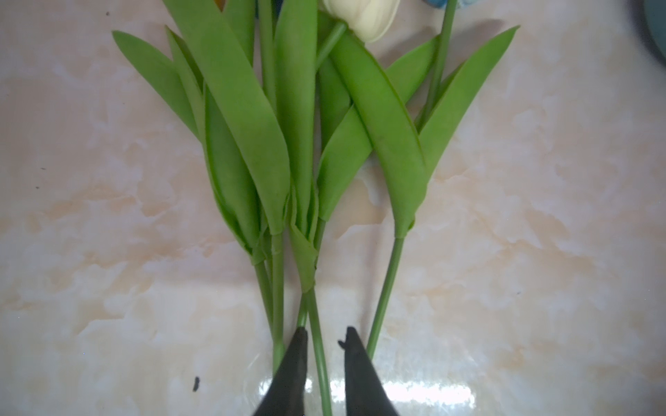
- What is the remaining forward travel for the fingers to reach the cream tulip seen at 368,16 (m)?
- 0.06 m.
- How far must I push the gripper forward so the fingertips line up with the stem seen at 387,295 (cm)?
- 3 cm.
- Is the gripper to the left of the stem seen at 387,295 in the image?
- Yes.
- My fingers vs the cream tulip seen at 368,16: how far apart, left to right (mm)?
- Right: 20 mm.
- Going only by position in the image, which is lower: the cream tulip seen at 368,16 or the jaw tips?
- The jaw tips.
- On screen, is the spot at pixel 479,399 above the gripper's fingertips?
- No.
